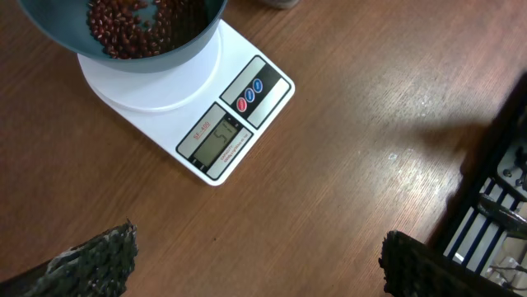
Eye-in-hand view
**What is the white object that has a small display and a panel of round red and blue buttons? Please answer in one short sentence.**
It is a digital kitchen scale.

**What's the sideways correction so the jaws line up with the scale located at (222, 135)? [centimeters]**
left 4.5 centimeters

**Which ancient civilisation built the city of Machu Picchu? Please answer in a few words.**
The Inca civilisation

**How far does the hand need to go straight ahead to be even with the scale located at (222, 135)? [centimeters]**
approx. 19.8 centimeters

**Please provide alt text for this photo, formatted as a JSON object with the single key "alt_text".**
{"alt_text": "A bowl of small reddish-brown pieces on a white digital kitchen scale, on a brown wooden surface, with dark gripper fingers at the lower edge."}

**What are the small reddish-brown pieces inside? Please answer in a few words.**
A blue-grey bowl

